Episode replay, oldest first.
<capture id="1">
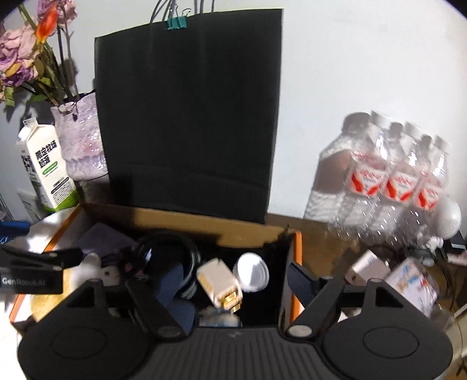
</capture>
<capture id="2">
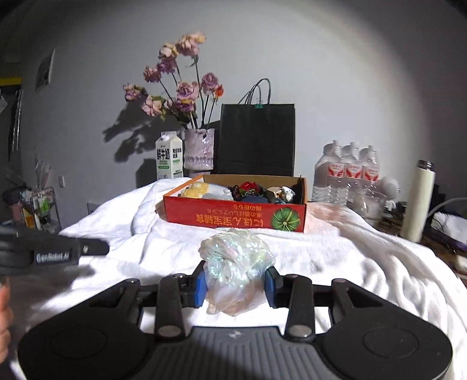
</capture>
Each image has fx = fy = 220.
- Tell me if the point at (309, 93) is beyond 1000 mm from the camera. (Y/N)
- N
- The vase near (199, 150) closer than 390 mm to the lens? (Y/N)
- N
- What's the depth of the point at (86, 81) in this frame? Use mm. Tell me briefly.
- The depth of the point at (86, 81) is 1063 mm.
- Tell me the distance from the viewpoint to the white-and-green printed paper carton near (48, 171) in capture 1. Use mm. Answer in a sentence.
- Looking through the camera, the white-and-green printed paper carton near (48, 171) in capture 1 is about 316 mm away.
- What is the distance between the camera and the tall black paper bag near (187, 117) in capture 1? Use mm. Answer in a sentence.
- The range from the camera to the tall black paper bag near (187, 117) in capture 1 is 249 mm.
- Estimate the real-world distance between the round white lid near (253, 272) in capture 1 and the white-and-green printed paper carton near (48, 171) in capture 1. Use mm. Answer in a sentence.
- The straight-line distance between the round white lid near (253, 272) in capture 1 and the white-and-green printed paper carton near (48, 171) in capture 1 is 408 mm.
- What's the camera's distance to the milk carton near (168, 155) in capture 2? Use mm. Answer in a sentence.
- The milk carton near (168, 155) in capture 2 sits 748 mm from the camera.
